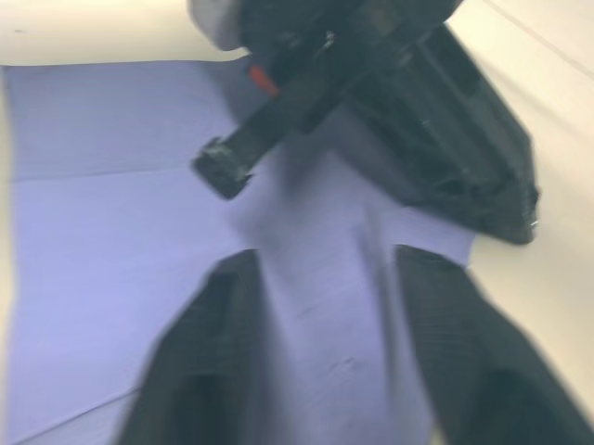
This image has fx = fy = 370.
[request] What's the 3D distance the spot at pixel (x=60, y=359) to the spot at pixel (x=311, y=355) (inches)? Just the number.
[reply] 2.3
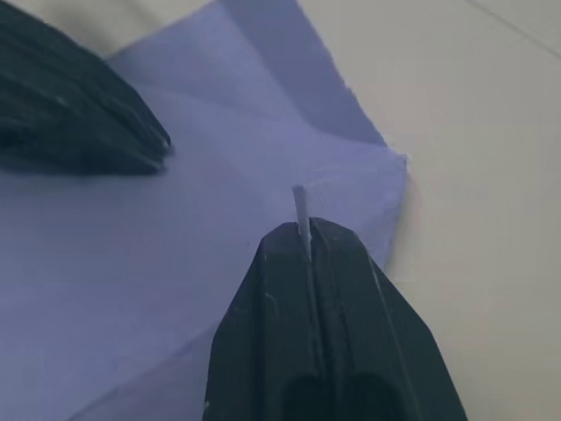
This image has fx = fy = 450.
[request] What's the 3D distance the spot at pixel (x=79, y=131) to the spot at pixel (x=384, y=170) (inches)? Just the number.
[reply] 3.2
